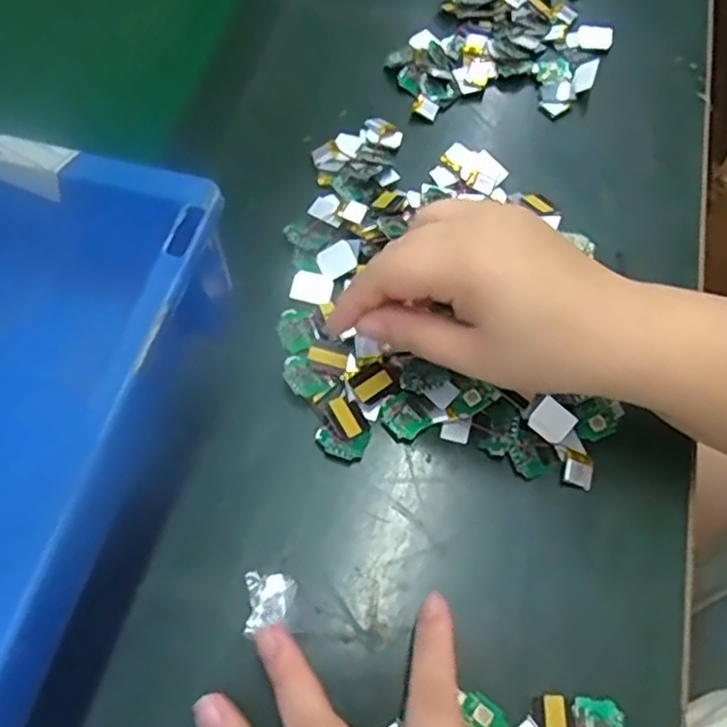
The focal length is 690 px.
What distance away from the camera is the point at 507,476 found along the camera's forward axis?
342 millimetres

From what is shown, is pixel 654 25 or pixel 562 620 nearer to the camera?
pixel 562 620

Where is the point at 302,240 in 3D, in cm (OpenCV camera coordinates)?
(-3.5, -7.0, 39.4)

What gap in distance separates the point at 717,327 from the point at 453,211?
12.0 cm

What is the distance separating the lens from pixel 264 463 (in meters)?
0.339

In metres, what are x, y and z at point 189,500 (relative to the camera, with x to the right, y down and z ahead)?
(-0.082, 0.065, 0.325)

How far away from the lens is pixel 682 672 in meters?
0.308

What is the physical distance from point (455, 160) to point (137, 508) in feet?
0.891

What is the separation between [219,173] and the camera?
0.413 m

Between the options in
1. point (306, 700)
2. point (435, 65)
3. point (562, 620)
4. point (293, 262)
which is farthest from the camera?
point (435, 65)

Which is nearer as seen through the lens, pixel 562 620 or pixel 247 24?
pixel 562 620

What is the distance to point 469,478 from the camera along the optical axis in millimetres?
343

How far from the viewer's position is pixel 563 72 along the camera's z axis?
0.459m

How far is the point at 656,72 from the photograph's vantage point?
471 millimetres

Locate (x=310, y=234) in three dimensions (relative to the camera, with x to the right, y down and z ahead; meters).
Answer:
(-0.030, -0.074, 0.397)

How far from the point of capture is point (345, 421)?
34.9 centimetres

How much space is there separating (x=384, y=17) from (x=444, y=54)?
0.231 ft

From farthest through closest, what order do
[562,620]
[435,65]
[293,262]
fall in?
1. [435,65]
2. [293,262]
3. [562,620]

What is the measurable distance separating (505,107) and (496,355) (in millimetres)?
236

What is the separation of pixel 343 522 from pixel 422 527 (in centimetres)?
3.9

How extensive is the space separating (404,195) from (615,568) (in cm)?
23.6

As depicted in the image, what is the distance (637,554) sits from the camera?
0.327m

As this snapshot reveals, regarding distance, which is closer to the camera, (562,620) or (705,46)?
(562,620)
